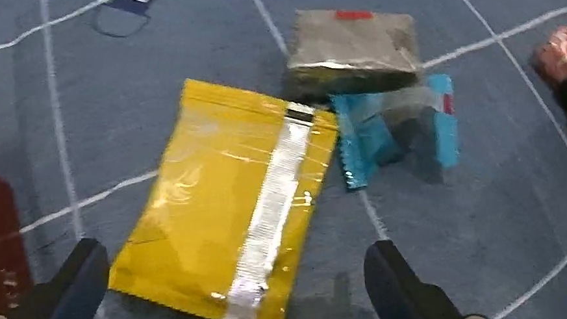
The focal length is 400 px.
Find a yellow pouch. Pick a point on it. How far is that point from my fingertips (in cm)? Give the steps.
Where the fingertips would meet: pixel (234, 236), depth ≈ 13.1 cm
Yellow pouch: pixel (215, 242), depth ≈ 14.6 cm
Forward = object depth − fingertip depth = 14.6 − 13.1 = 1.5 cm
Right of the fingertips ≈ -0.7 cm
Down from the fingertips ≈ 0.6 cm
Distance = √(forward² + right² + down²) = √(1.5² + (-0.7)² + 0.6²) = 1.8 cm
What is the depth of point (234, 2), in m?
0.220
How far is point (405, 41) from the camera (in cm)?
16.7
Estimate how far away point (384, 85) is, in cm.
16.7
